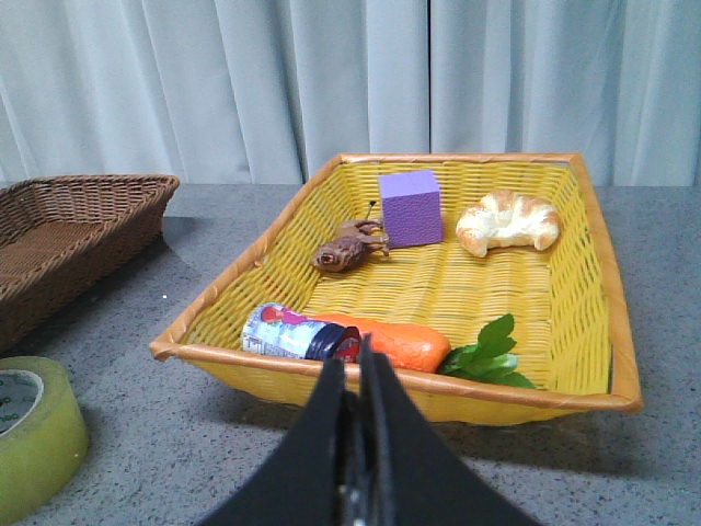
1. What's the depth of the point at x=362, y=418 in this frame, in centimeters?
10
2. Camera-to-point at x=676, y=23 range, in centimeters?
61
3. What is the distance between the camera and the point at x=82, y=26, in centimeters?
81
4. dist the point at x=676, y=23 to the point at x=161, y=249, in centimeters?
64
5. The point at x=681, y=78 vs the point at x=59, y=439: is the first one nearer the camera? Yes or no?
no
